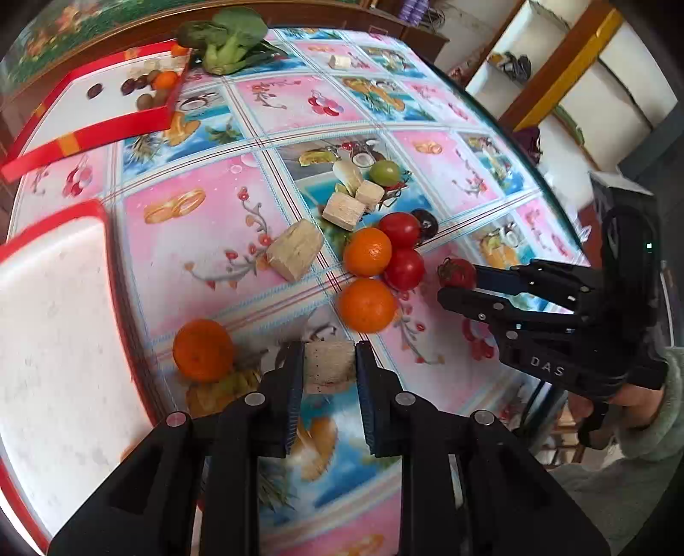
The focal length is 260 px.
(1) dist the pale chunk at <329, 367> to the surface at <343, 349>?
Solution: 1.0 cm
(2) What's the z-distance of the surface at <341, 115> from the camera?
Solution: 26.3 cm
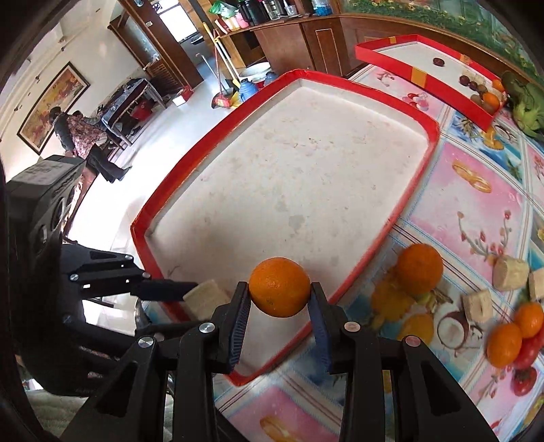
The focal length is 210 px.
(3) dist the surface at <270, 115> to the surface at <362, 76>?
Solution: 16.6 cm
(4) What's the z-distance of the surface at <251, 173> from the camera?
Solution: 20.6 cm
